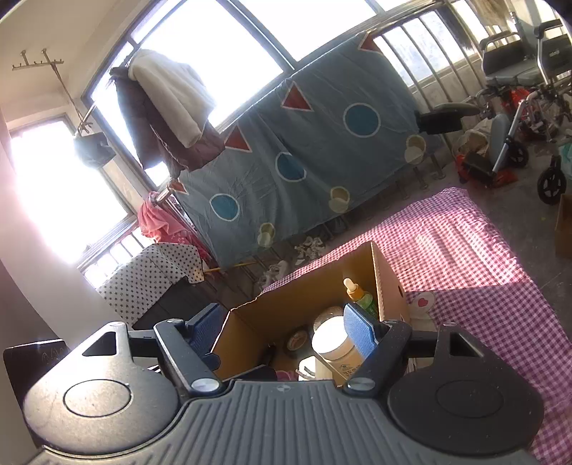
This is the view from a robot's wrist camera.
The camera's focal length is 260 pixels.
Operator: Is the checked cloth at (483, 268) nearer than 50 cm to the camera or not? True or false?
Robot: True
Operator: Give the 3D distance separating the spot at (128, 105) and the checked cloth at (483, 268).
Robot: Approx. 131.4 cm
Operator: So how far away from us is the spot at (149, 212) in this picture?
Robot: Approx. 180.5 cm
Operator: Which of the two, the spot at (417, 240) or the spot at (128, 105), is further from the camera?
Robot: The spot at (128, 105)
